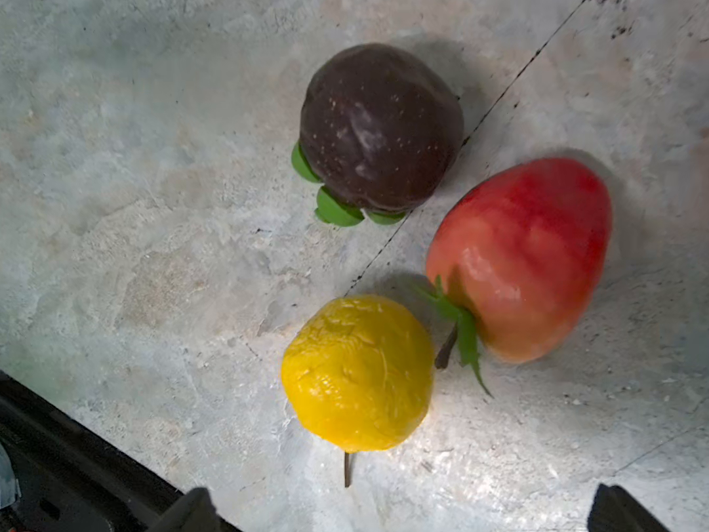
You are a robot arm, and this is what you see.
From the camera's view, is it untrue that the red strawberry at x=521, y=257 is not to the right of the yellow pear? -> Yes
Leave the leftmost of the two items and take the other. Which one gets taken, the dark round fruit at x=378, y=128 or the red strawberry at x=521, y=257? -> The red strawberry
